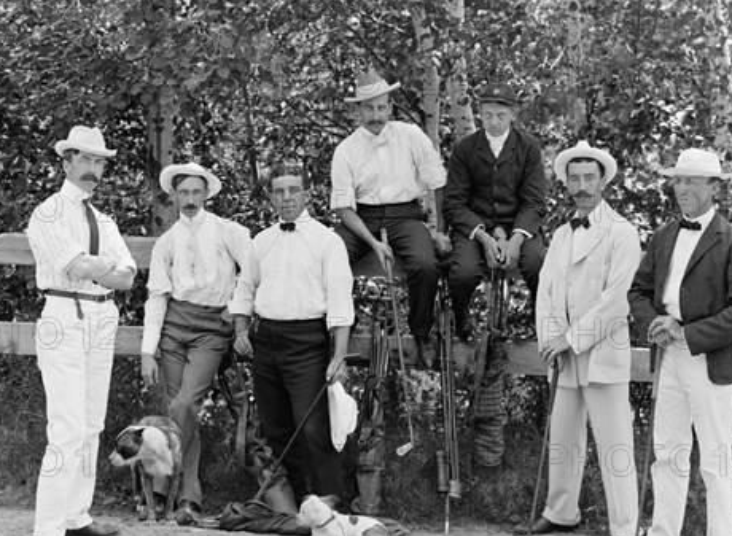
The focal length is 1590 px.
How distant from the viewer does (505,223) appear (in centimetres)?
925

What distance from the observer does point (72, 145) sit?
829 cm

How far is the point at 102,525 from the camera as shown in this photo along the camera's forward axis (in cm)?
847

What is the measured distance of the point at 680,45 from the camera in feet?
32.7

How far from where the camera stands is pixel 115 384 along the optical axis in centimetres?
985

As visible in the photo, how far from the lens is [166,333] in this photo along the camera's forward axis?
9108 millimetres

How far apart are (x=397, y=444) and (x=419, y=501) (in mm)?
411

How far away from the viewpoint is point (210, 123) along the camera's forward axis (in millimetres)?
10587

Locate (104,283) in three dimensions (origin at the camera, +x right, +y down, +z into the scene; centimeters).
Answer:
(-133, 8, 808)

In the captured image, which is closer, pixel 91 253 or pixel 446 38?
pixel 91 253

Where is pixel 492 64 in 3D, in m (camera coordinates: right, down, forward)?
(0.80, -1.28, 10.01)

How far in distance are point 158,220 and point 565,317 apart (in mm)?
3051

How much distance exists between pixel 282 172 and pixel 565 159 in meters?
1.58

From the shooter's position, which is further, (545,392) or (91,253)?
(545,392)

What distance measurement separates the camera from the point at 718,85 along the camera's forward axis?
9.77 meters

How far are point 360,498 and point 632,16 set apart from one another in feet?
11.9

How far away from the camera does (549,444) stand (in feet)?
29.5

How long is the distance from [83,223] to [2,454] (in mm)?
1970

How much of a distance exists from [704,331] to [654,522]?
110 cm

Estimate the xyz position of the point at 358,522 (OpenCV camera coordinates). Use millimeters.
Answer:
(-38, 1351, 8427)

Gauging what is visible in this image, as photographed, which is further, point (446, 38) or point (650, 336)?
point (446, 38)
